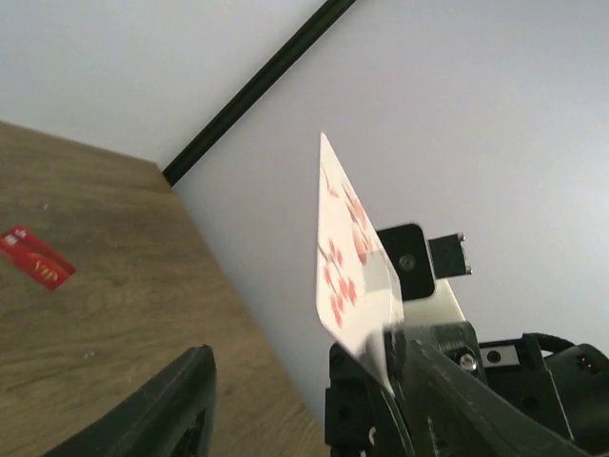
(1) Of the two, the red card at x=36, y=257 and the spot at pixel x=262, y=72, which one is farther back?
Solution: spot at pixel x=262, y=72
(2) depth from camera for the spot at pixel x=324, y=83
Use inches. No need to be exact. Leave out the unit.
Solution: 30
(3) In the actual world, the spot at pixel x=461, y=302 is how far from the red card at x=36, y=257, in inches? No need to be exact. Leave out the unit.
Solution: 25
